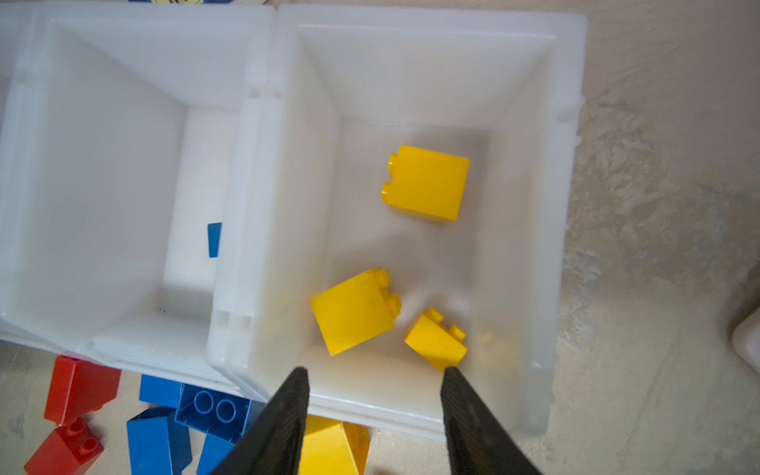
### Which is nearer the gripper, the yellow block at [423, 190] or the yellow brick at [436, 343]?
yellow brick

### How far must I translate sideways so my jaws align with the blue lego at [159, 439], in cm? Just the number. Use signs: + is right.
-14.8

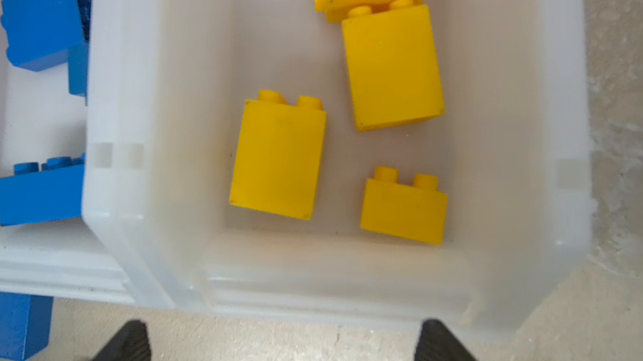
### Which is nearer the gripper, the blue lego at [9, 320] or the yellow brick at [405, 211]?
yellow brick

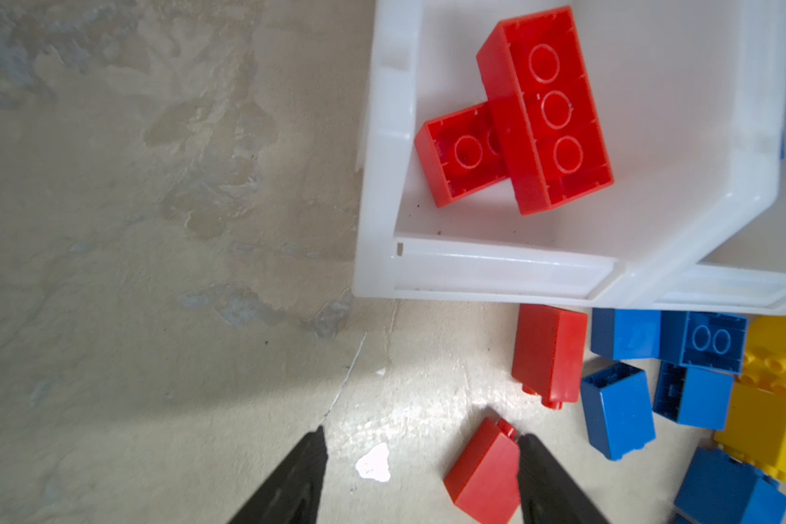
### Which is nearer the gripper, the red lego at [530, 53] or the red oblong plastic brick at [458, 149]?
red oblong plastic brick

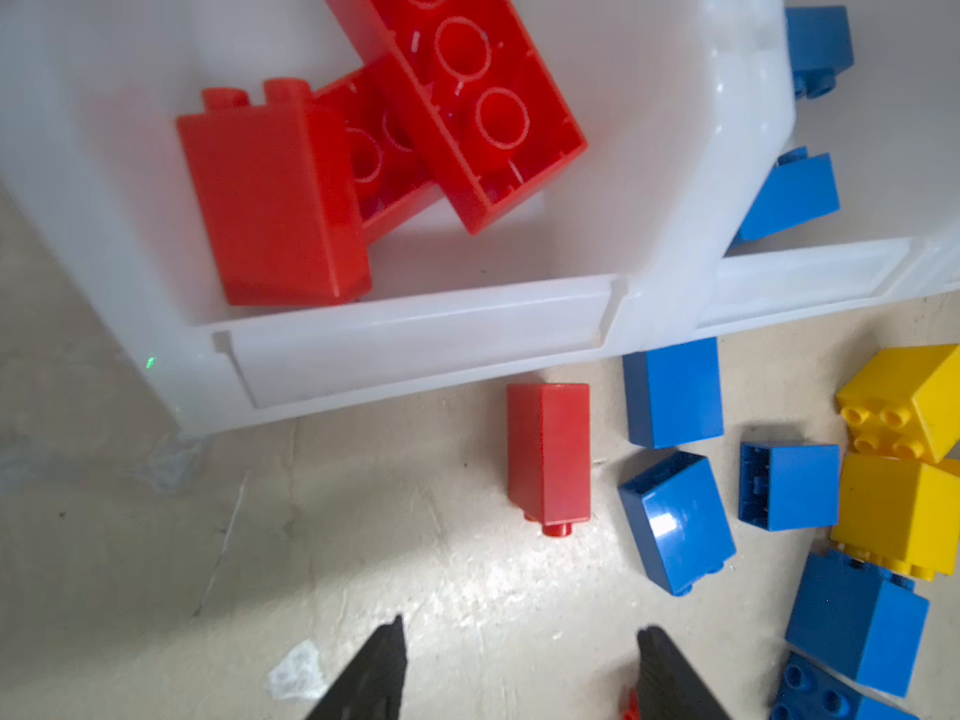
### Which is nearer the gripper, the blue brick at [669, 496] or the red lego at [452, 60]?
blue brick

